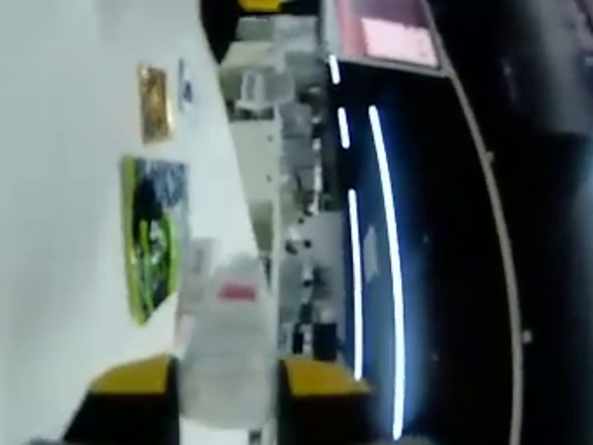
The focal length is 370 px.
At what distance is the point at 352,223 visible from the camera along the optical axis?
553.4 cm

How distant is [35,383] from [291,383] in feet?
0.376

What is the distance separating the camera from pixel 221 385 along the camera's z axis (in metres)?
0.096

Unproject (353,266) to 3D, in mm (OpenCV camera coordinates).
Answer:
(899, 685, 5592)

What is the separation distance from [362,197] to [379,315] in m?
1.860

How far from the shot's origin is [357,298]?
550.2 cm

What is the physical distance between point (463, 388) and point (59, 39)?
12.838 ft

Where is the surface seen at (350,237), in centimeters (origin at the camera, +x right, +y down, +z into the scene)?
(84.4, 23.2, 564.7)

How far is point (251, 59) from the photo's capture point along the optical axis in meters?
3.446

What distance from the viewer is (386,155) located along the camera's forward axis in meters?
5.172

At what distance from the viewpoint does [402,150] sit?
4.972 m

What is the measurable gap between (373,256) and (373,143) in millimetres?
1675

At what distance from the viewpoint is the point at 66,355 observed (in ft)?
0.479

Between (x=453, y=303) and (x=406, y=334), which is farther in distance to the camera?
(x=406, y=334)

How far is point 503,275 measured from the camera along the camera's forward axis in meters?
2.866

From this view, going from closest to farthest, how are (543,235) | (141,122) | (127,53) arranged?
(127,53), (141,122), (543,235)

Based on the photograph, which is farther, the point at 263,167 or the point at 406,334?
the point at 406,334

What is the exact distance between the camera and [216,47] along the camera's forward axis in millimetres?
211

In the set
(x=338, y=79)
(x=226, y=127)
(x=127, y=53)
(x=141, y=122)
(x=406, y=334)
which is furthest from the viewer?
(x=338, y=79)

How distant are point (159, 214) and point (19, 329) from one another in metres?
0.174

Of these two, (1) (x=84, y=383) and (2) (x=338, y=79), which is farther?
(2) (x=338, y=79)

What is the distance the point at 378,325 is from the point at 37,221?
5812mm

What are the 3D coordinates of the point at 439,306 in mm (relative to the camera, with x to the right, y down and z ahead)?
(1655, 961, 3881)
